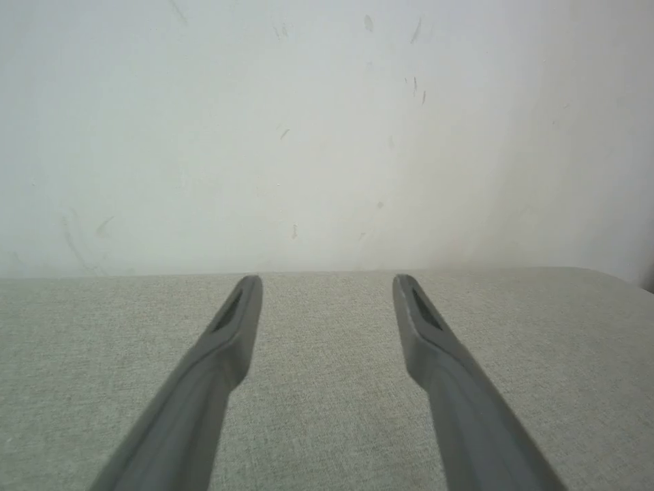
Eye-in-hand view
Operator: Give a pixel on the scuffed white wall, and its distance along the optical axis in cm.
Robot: (315,136), 40.4 centimetres
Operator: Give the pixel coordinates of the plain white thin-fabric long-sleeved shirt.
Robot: not visible
